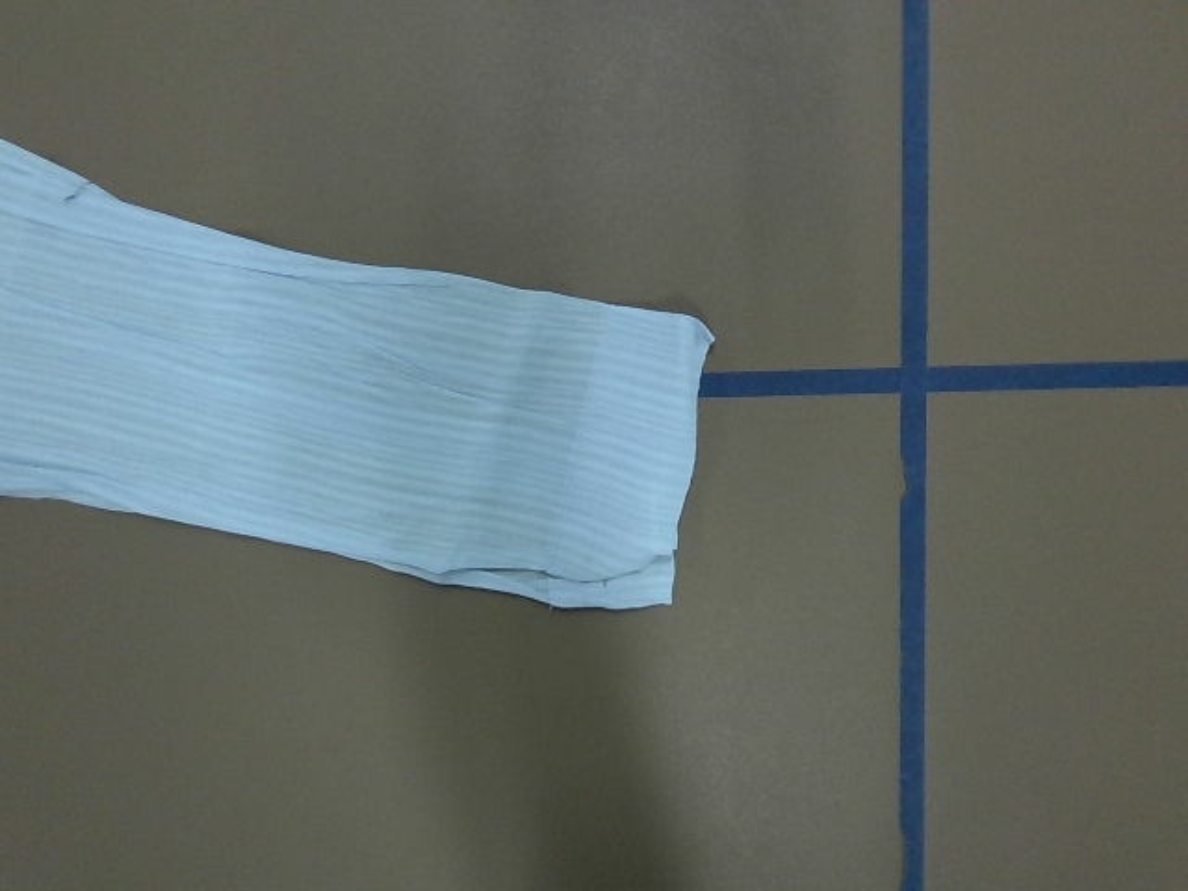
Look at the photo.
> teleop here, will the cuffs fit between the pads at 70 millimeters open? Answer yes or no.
Yes.
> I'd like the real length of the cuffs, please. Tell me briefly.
Probably 117 millimeters.
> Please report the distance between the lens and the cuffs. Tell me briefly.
341 millimeters or so.
